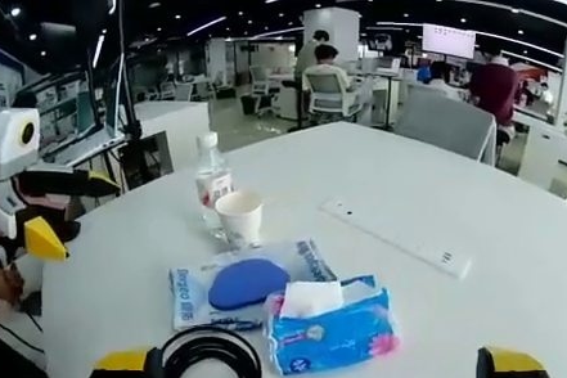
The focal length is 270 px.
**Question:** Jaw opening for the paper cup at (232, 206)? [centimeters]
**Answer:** 6.3 cm

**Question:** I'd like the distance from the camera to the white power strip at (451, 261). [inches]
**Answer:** 16.0 in

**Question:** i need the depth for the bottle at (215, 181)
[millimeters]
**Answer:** 402 mm

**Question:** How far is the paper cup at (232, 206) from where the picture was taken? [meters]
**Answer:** 0.416 m

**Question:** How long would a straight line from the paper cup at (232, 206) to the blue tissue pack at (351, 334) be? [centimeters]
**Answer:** 26.6 cm

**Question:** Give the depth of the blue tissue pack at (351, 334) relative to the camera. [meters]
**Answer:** 0.273 m

